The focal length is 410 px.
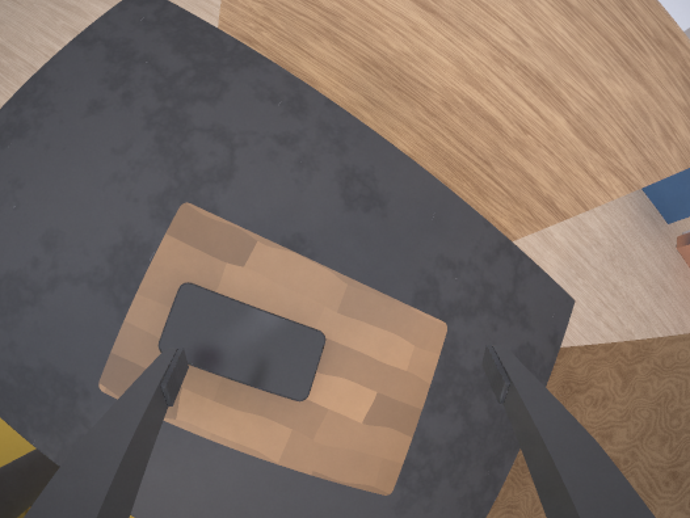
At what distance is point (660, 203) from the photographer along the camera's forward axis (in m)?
1.90

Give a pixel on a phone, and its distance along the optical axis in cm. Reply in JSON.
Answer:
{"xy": [243, 342], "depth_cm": 37.9}

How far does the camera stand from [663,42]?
0.35 m

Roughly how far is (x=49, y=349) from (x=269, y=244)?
0.25 metres

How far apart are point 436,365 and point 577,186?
1.432 feet

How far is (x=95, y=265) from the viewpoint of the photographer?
35.5 cm

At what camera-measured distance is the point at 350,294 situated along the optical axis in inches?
17.10

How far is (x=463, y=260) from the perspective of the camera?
492 millimetres

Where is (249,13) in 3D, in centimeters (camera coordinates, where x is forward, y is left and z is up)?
(68.9, 18.2, 47.7)

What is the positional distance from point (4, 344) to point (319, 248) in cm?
34.9

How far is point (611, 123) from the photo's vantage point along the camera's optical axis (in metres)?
0.50

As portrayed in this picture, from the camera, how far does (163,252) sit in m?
0.38

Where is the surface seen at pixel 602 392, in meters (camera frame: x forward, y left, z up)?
(0.547, -0.414, -0.209)

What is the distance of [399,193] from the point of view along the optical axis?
484 mm
